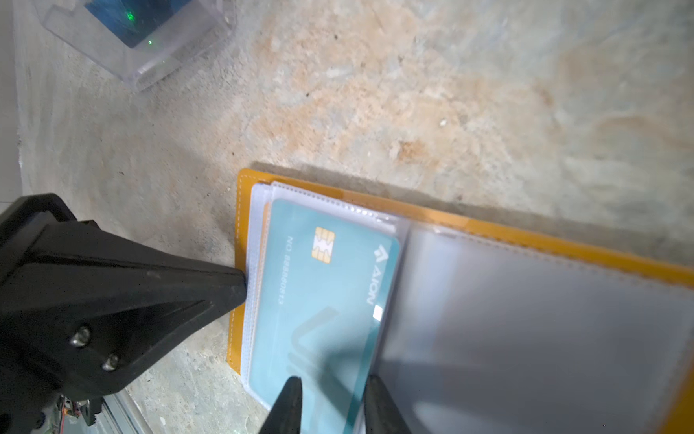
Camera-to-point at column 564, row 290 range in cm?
6.8

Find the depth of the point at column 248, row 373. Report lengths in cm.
12.1

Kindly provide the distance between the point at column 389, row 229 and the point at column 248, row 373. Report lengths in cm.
9.8

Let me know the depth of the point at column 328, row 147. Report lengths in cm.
10.9

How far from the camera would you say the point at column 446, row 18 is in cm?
8.7

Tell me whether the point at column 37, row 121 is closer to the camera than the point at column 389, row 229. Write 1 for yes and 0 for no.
0

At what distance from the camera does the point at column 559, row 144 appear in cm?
7.4

